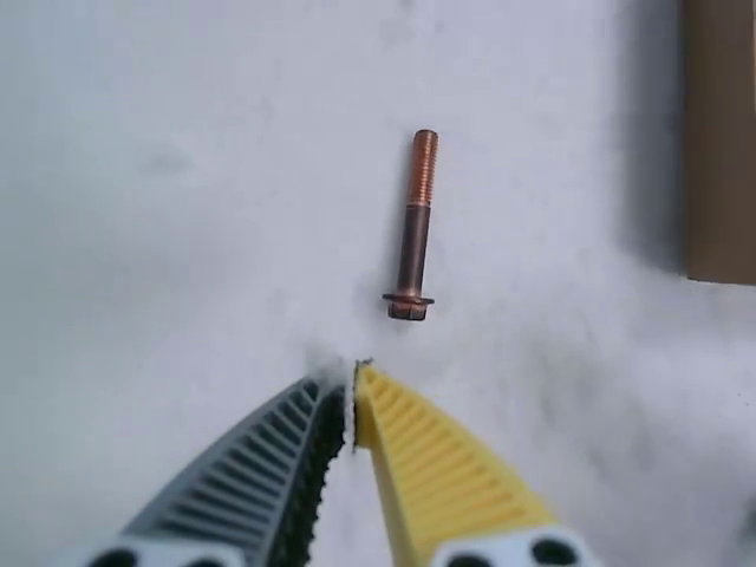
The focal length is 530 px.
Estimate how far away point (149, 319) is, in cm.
21.9
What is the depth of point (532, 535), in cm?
7.7
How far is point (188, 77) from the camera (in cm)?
21.7
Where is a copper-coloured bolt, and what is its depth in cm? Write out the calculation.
Location: (414, 230)
Opposite edges: (407, 319), (412, 141)
Size in pixels = √((412 - 407)² + (319 - 141)²) = 178 px
Physical size ≈ 7.3 cm
Distance = focal length · physical size / size in pixels = 530 · 7.3 / 178 = 21.7 cm
